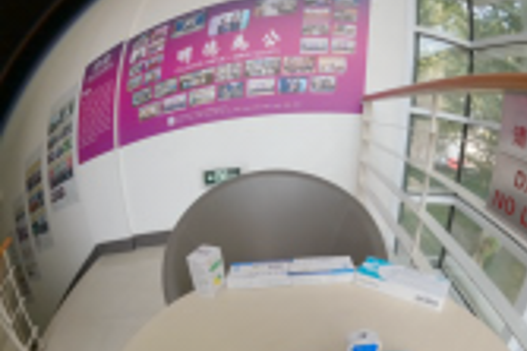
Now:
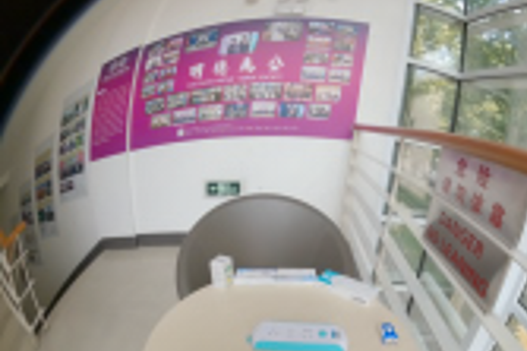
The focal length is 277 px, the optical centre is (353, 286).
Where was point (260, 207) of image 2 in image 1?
[263, 185]
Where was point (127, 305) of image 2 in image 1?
[124, 314]
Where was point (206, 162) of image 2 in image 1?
[201, 150]
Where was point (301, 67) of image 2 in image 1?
[300, 40]
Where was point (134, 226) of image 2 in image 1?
[129, 227]
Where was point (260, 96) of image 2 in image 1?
[256, 73]
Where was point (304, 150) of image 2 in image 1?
[309, 127]
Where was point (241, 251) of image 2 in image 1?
[241, 241]
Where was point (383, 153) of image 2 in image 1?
[397, 126]
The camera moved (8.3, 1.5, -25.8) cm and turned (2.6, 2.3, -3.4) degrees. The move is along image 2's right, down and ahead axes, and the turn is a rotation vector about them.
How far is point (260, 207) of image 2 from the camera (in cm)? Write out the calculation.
In image 1: (263, 185)
Lens distortion: too large to triangulate
Depth ≈ 125.8 cm
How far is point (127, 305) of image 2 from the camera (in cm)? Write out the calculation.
In image 1: (124, 314)
Lens distortion: too large to triangulate
Depth ≈ 158.5 cm
